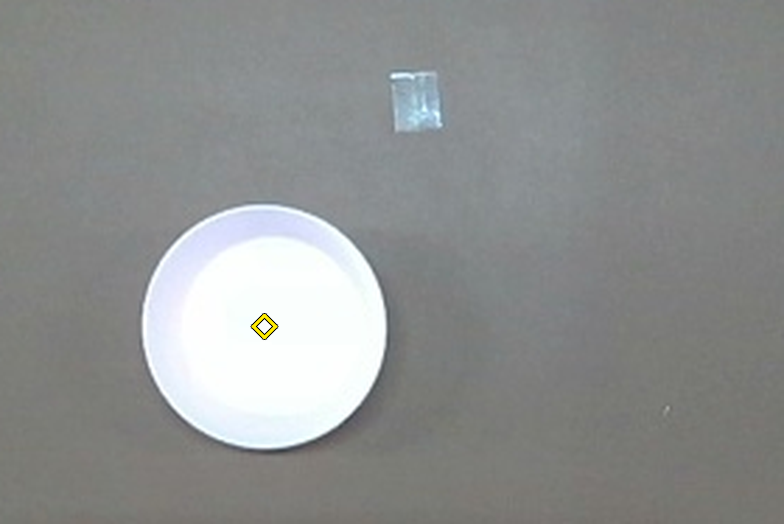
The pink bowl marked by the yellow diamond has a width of 12.5 cm.
